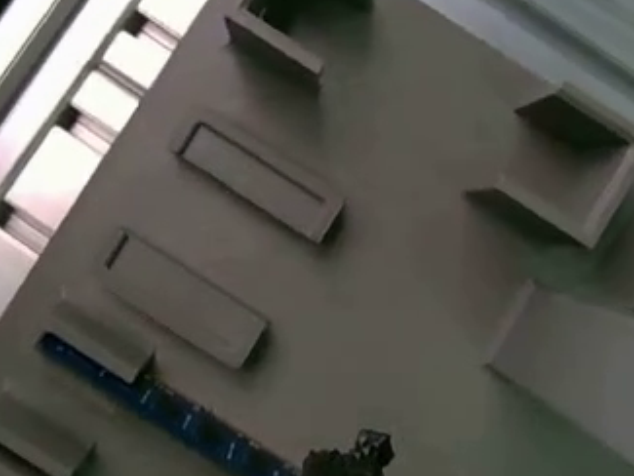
Looking at this photo, what's the depth of the spot at pixel (x=400, y=198)?
Options: 25.8 cm | 7.8 cm | 47.1 cm | 14.2 cm
25.8 cm
Looking at this photo, what's the depth of the spot at pixel (x=453, y=262)?
Options: 5.5 cm | 2.5 cm | 12.0 cm | 26.0 cm
26.0 cm
Looking at this photo, what's the depth of the spot at pixel (x=279, y=172)?
Options: 14.4 cm | 24.6 cm | 8.5 cm
24.6 cm
Looking at this photo, what's the depth of the spot at pixel (x=186, y=276)?
Options: 11.4 cm | 24.9 cm | 5.2 cm
24.9 cm
Looking at this photo, what's the depth of the spot at pixel (x=98, y=69)?
Options: 38.0 cm | 80.4 cm | 26.2 cm | 55.3 cm
26.2 cm
